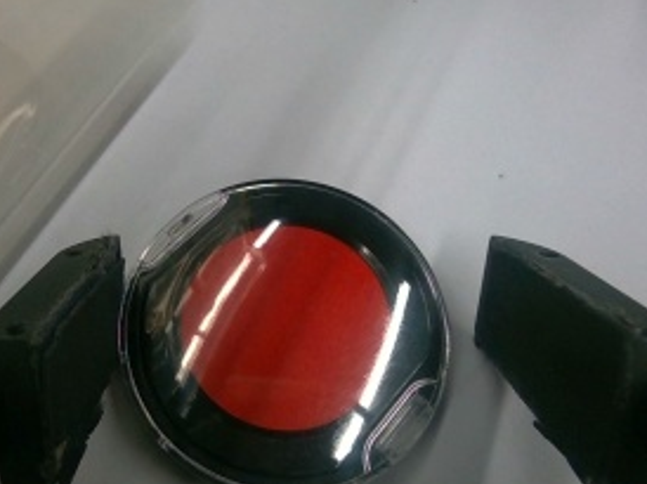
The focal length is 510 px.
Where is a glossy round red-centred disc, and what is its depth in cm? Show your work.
Position in the image: (284, 308)
Endpoints: (244, 422), (316, 232)
Apparent span = √((316 − 244)² + (422 − 232)²) = 203 px
Actual span ≈ 3.6 cm
Depth = focal length × actual span ÷ apparent span = 510 × 3.6 ÷ 203 = 9.0 cm
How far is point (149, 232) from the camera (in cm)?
12.0
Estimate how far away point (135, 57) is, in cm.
14.6
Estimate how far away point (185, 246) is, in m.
0.094
